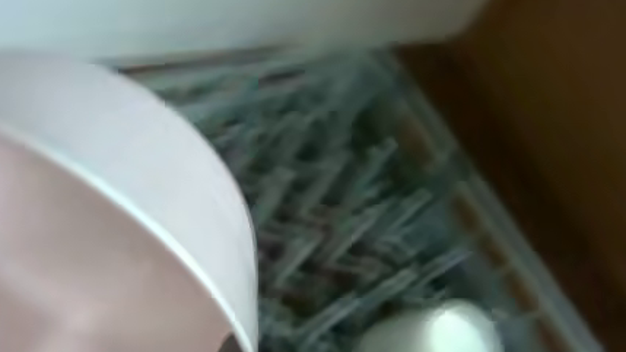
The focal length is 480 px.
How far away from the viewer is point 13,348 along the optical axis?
0.12m

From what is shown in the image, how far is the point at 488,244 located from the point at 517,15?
0.30 m

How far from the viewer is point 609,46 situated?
53.4cm

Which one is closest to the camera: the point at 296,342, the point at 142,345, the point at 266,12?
the point at 142,345

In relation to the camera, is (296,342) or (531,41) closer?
(296,342)

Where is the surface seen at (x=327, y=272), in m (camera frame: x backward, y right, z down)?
(-0.423, 0.012, 0.085)

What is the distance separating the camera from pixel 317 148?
0.48 meters

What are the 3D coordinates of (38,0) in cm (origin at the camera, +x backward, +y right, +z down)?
(-38.4, -23.7, -15.2)

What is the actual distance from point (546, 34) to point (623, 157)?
16.3cm

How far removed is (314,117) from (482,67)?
291 millimetres

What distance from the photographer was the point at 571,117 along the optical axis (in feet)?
1.91

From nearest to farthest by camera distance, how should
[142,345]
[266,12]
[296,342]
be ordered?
1. [142,345]
2. [296,342]
3. [266,12]

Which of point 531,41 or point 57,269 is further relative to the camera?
point 531,41

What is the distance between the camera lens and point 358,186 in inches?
19.00

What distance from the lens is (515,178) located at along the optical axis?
0.59 metres

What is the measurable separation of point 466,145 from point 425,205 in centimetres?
13.3

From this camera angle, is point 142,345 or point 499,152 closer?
point 142,345

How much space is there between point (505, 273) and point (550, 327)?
0.198 feet

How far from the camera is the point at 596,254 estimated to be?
56.6 centimetres

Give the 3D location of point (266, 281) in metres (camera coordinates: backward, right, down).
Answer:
(-0.396, -0.040, 0.088)

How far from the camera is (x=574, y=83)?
0.57 m

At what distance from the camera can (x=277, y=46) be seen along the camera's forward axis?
0.56m

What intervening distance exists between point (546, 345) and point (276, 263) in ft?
0.86
